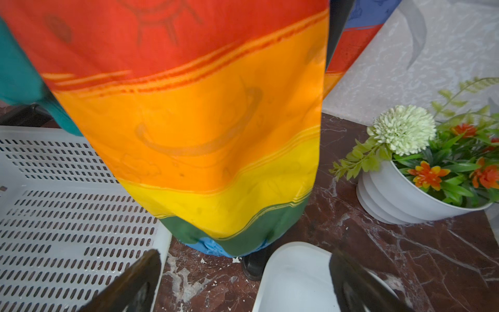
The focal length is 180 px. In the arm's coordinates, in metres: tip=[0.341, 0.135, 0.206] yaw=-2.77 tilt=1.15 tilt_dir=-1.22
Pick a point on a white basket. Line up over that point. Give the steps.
White basket: at (77, 231)
Where the gripper would land: (239, 289)
Gap right in the picture ≈ -0.255 m
Gap up in the picture ≈ 0.066 m
Picture right, in the arm's axes = (cos(yaw), sin(yaw)) = (cos(-2.77), sin(-2.77)) = (-0.932, -0.363)
Picture up, in the arm's axes = (-sin(yaw), cos(yaw)) = (0.363, -0.932)
Move = gap right · picture right + gap up · picture up = -0.255 · (-0.932, -0.363) + 0.066 · (0.363, -0.932) = (0.262, 0.031) m
Target = tip + move = (0.341, 0.135) + (0.262, 0.031) = (0.603, 0.166) m
Length of the move = √(0.262² + 0.031²) = 0.264 m
Lined up already (within 0.02 m)? 0.264 ≥ 0.02, so no
